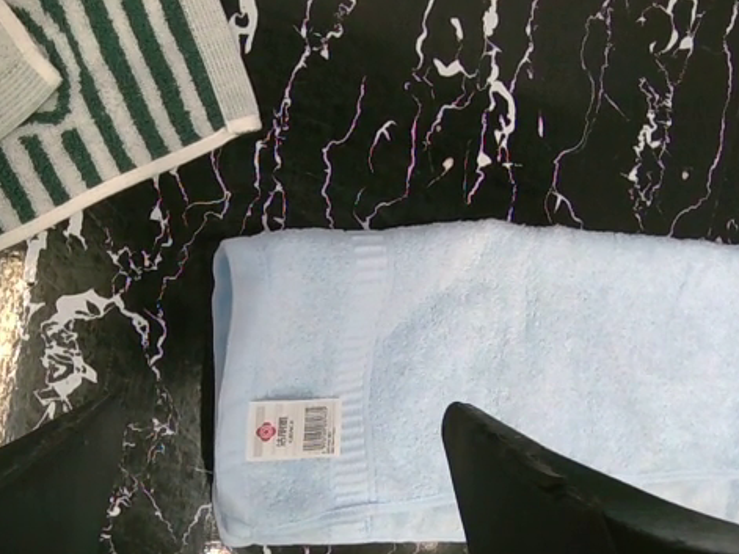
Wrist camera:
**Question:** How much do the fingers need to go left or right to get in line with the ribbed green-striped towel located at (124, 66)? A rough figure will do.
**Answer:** 7 cm left

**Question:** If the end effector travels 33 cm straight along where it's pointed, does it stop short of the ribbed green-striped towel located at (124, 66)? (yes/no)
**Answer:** No

